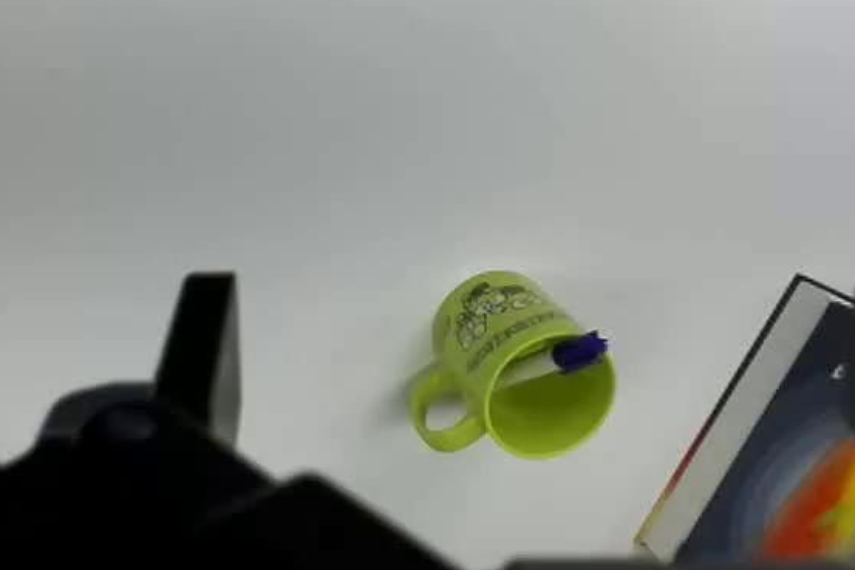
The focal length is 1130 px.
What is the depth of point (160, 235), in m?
0.680
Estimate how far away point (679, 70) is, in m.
0.737
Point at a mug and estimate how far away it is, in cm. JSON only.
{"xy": [498, 323], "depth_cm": 69.2}
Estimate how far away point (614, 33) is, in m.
0.716
